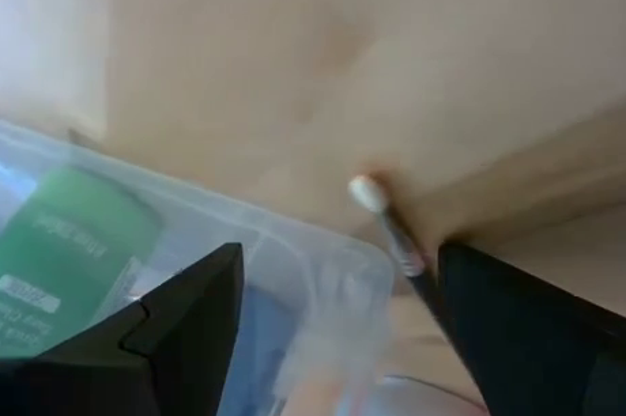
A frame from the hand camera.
Q: What's the remaining forward stroke to the green bottle at (40, 268), in centimetres?
A: 2.5
Q: how far to the thin brush at (407, 253) from the fingertips
Give it in centimetres.
A: 1.6
Q: The green bottle at (40, 268) sits on which side of the fingers, left or right?
A: left
